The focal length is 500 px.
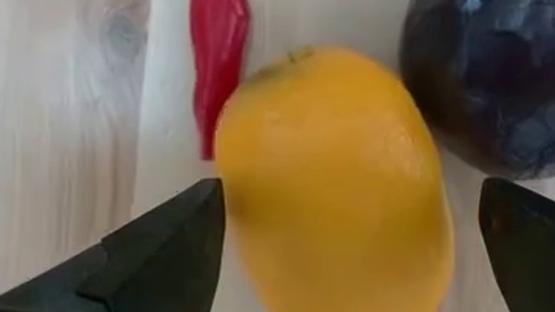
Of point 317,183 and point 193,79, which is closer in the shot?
point 317,183

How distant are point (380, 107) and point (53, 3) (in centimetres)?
10.0

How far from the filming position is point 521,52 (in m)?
0.107

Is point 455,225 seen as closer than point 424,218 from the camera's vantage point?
No

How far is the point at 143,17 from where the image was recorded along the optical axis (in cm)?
14.7

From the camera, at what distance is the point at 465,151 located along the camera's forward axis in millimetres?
127

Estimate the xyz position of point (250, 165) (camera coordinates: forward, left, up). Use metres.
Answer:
(0.114, 0.006, -0.002)

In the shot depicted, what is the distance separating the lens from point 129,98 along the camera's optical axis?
150 mm

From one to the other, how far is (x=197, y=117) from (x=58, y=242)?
56mm

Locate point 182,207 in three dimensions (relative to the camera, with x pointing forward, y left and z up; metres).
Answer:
(0.092, 0.017, -0.009)

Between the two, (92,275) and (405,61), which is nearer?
(92,275)

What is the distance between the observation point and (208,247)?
3.78 inches

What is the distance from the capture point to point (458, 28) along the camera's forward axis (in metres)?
0.113

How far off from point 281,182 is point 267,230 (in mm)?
12

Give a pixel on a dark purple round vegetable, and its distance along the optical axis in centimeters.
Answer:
[527,42], 10.7 centimeters

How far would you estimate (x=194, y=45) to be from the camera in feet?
0.474

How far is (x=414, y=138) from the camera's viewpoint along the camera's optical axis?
0.354ft

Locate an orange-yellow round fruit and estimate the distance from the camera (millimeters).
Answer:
(334, 197), 108 millimeters

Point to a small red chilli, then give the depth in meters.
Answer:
[219,34], 0.141 meters

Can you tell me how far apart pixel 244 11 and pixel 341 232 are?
0.071 m
